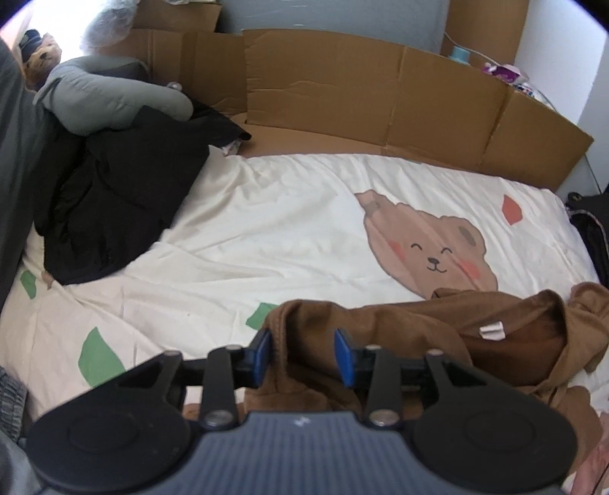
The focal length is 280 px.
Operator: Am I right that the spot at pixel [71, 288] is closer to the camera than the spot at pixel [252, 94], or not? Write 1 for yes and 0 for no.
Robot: 1
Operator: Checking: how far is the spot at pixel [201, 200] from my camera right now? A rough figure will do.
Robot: 13 inches
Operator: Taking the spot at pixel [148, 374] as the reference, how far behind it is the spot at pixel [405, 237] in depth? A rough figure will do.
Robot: 10 inches
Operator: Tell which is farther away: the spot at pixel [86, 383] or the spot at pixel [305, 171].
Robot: the spot at pixel [305, 171]
